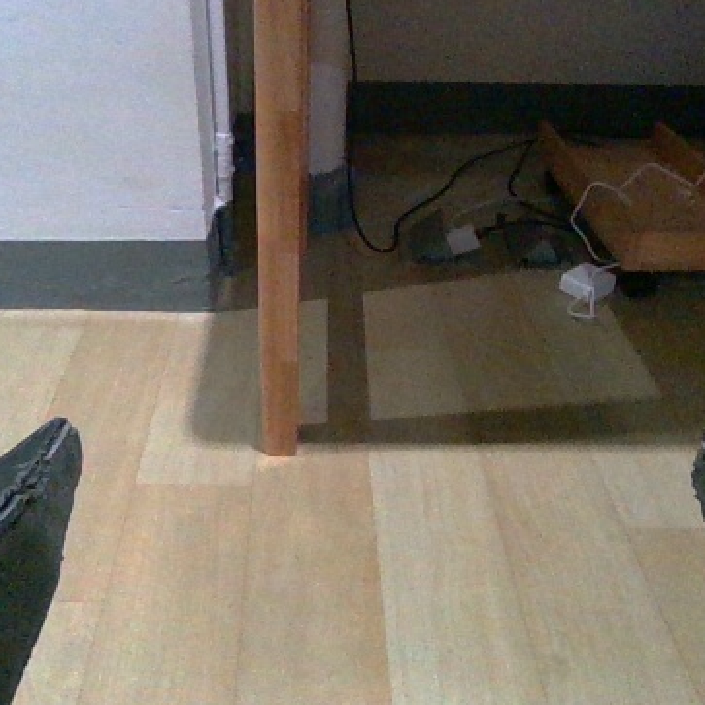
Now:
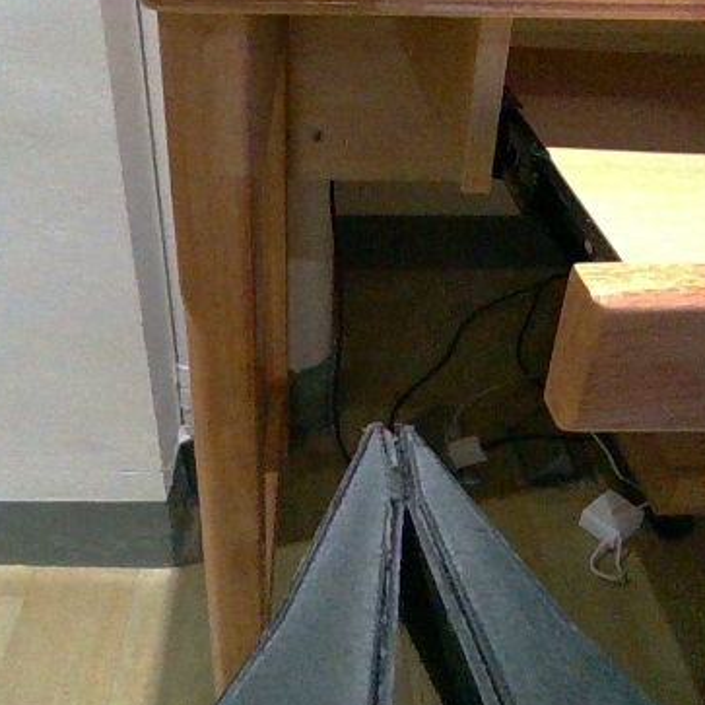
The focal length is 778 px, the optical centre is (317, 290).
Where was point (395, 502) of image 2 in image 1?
on the gripper
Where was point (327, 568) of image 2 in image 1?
on the gripper
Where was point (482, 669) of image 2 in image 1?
on the gripper
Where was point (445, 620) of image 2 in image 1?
on the gripper
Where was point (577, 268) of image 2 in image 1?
moved
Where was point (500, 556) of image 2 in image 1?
on the gripper
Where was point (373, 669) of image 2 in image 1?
on the gripper
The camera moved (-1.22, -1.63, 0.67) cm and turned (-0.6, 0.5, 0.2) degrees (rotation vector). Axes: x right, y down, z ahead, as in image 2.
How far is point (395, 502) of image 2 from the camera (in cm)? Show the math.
Match in image 1: it moves with the camera, so can't triangulate
Estimated depth ≈ 8.2 cm
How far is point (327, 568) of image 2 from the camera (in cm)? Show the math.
Match in image 1: it moves with the camera, so can't triangulate
Estimated depth ≈ 7.2 cm
